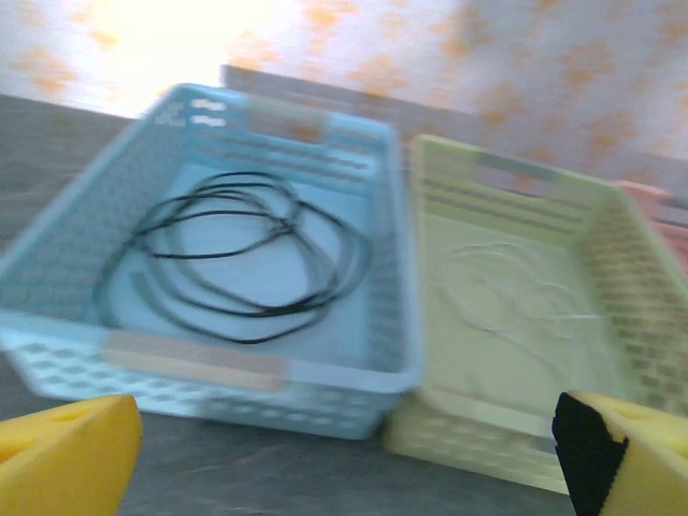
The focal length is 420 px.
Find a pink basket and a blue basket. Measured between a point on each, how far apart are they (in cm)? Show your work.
Pink basket: at (656, 201), depth ≈ 43.2 cm
Blue basket: at (330, 378), depth ≈ 18.9 cm
Difference across the image ≈ 35.0 cm
Depth difference = 43.2 − 18.9 = 24.3 cm
Total distance = √(difference across the image² + depth difference²) = √(35.0² + 24.3²) = 42.6 cm
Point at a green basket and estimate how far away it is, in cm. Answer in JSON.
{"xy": [570, 235], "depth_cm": 44.5}
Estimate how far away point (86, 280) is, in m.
0.272
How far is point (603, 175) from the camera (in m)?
0.539
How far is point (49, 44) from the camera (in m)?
0.438
